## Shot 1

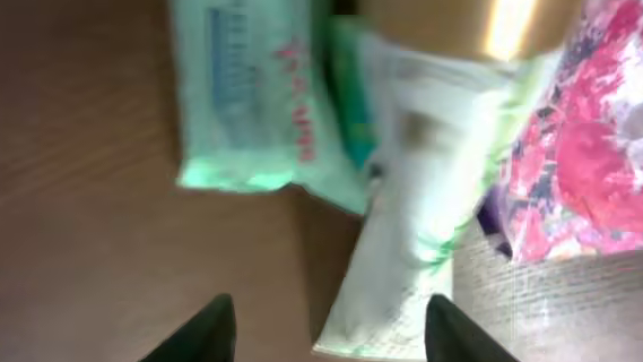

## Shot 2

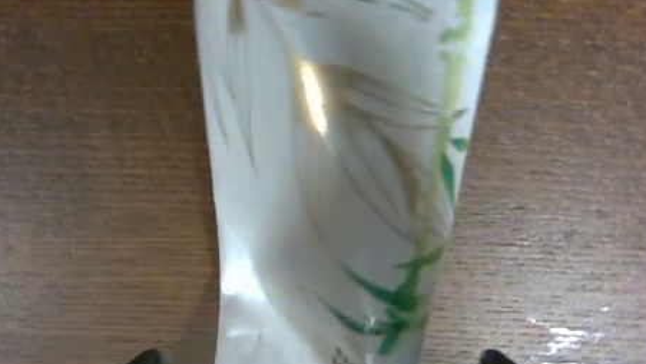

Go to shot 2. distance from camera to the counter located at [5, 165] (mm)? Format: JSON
{"value_mm": 121}

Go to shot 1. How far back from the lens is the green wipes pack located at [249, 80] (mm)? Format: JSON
{"value_mm": 119}

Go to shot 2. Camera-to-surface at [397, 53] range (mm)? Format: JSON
{"value_mm": 100}

